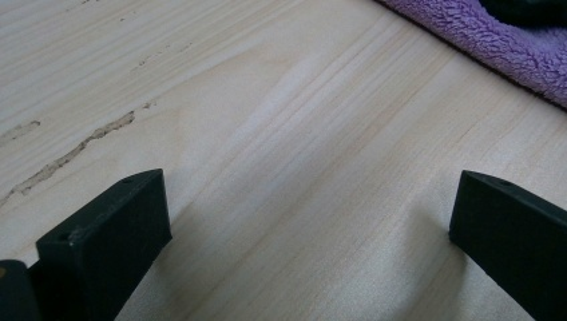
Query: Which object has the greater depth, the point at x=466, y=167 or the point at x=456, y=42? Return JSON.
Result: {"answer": "point at x=456, y=42"}
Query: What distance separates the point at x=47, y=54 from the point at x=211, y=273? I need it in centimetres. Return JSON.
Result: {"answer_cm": 13.0}
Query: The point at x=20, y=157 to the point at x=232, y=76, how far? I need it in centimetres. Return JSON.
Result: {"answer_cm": 8.8}
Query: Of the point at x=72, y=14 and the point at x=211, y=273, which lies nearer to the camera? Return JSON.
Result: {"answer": "point at x=211, y=273"}
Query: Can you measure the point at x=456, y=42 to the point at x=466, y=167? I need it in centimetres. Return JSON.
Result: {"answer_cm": 6.3}
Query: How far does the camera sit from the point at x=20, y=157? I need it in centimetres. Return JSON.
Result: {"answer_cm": 11.1}
